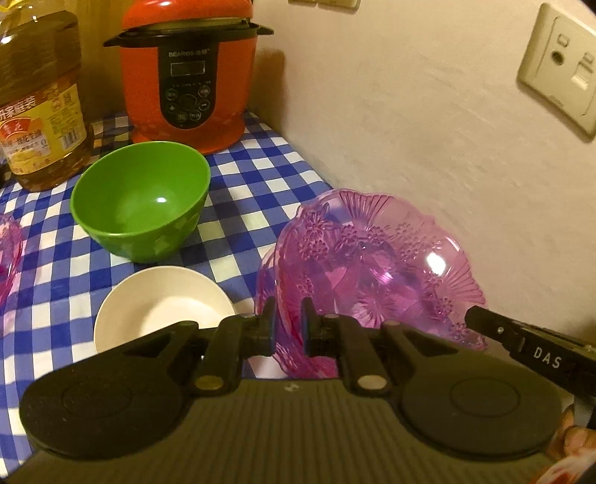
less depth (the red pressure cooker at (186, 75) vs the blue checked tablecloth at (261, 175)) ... red pressure cooker
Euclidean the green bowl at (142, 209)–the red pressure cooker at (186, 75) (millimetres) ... 177
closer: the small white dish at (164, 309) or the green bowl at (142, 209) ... small white dish
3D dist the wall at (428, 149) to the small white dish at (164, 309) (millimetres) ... 308
